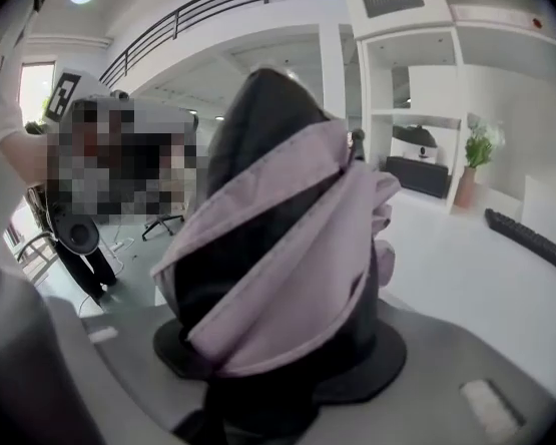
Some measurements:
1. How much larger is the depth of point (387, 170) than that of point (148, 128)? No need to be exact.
13 inches
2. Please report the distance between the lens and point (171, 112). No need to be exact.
4 inches
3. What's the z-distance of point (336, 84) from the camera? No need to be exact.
47 inches
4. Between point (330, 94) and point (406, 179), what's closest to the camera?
point (406, 179)
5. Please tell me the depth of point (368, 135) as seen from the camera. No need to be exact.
15 inches
